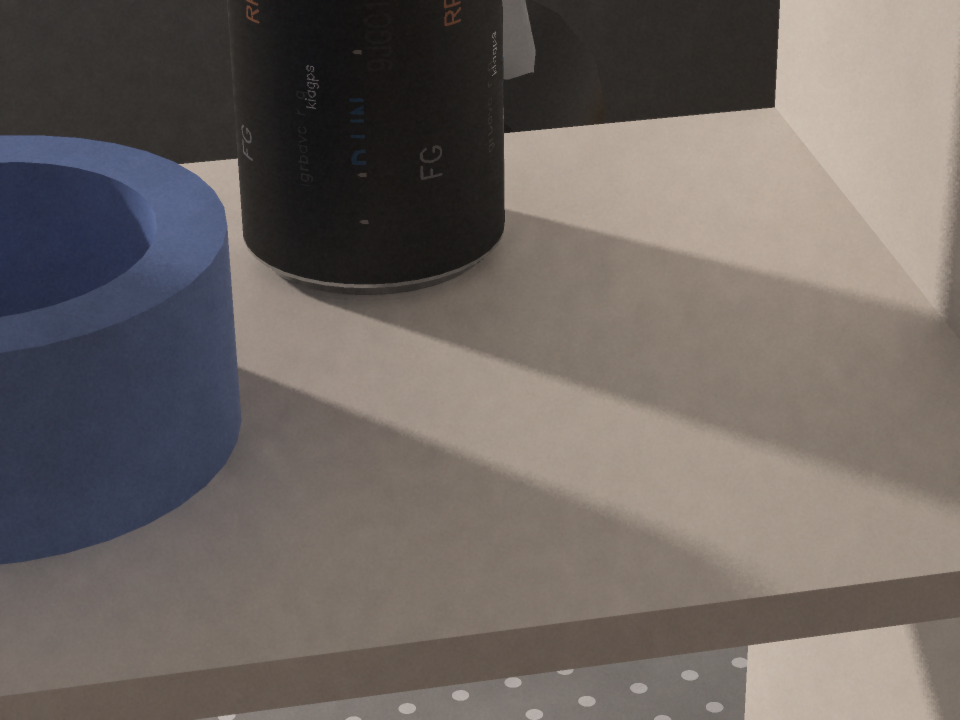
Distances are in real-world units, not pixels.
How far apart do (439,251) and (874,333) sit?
10.5 cm

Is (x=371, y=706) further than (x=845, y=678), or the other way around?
(x=371, y=706)

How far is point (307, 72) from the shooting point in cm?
55.2

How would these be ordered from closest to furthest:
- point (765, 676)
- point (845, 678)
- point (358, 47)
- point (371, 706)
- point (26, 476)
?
point (26, 476) → point (358, 47) → point (845, 678) → point (765, 676) → point (371, 706)

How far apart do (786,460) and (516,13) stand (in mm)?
438

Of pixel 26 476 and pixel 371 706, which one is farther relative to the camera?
pixel 371 706

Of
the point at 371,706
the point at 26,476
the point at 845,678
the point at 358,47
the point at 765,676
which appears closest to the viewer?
the point at 26,476

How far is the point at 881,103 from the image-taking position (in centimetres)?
59.3

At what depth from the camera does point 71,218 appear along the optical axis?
1.776ft

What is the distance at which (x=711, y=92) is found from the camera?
130.8cm

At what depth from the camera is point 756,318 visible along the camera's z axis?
1.868ft

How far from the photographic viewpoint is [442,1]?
54.8 cm

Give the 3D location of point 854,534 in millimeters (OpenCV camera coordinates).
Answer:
(76, 36, 488)

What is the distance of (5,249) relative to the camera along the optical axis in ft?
1.798

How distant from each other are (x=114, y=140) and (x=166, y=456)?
72.1cm

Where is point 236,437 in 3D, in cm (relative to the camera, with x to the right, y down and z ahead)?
(-5.3, 1.7, 52.2)

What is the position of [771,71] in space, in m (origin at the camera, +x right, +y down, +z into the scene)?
(0.160, -0.158, 1.316)

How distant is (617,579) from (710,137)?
0.218 meters

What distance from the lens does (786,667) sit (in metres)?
0.731

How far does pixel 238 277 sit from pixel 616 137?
12.7 cm

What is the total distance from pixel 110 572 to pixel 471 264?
0.145 m

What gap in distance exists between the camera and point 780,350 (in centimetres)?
55.5

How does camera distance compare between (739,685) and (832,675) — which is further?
(739,685)
